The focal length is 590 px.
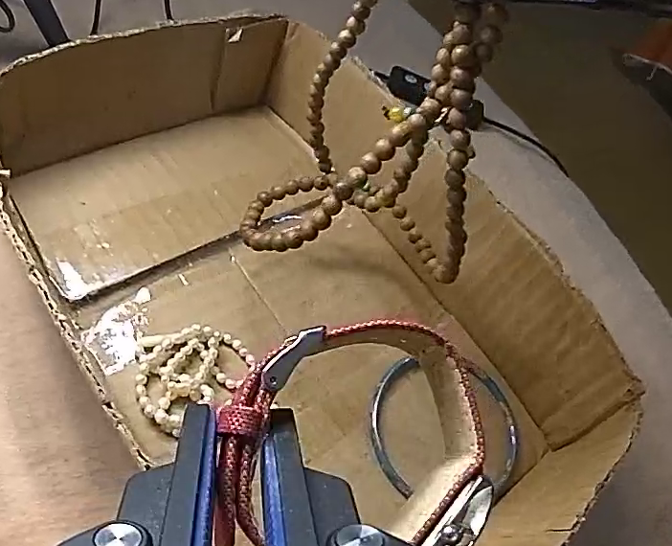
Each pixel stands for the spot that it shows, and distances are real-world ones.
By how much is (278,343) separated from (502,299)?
0.339 ft

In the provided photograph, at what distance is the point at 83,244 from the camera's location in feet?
0.781

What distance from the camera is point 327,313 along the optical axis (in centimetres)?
26.1

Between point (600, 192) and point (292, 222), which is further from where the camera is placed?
point (600, 192)

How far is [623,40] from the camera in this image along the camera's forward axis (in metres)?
1.646

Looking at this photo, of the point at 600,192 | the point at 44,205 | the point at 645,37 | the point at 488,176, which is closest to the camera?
the point at 44,205

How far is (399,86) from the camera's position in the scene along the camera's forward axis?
0.386 meters

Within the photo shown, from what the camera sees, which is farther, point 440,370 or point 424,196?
point 424,196

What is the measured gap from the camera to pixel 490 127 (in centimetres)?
40.8

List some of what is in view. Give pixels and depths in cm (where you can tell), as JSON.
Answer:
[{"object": "metal bangle", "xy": [443, 428]}, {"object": "cream bead strand", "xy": [185, 366]}, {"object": "brown bead necklace", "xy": [386, 150]}, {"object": "red-banded watch", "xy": [383, 332], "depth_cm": 12.5}, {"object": "cardboard box", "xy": [558, 289], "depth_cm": 24.0}]

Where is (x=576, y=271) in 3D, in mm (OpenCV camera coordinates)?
(152, -1, 349)

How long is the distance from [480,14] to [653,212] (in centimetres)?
112.2

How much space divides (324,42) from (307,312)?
0.138 metres

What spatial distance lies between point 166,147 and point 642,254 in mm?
971

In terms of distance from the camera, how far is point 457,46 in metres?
0.159

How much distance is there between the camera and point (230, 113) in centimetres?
31.8

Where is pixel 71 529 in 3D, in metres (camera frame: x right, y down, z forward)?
(-0.090, 0.091, 0.178)

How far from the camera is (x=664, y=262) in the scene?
1.002 meters
